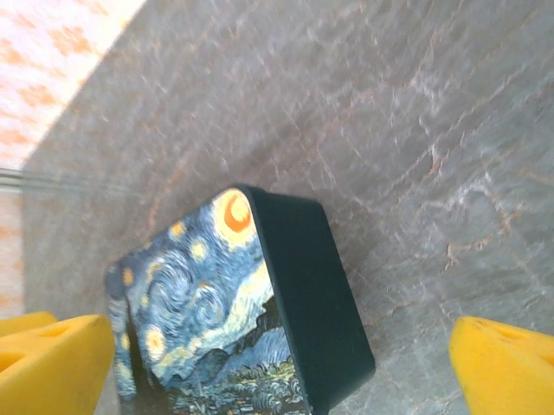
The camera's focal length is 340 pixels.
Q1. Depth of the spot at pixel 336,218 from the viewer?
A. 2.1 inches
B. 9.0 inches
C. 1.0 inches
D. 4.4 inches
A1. B

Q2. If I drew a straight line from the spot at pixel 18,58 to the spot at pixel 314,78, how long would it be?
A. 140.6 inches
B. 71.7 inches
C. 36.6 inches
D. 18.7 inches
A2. D

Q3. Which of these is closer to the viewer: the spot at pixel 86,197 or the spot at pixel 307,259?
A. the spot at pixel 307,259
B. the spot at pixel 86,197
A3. A

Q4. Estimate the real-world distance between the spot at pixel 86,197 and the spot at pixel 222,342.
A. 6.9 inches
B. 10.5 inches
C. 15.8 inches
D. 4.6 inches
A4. C

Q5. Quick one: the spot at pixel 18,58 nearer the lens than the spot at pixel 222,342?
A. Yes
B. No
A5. B

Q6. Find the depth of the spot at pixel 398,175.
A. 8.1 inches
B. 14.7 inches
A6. A

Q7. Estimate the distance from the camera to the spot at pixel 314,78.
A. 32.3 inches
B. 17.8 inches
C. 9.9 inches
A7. C

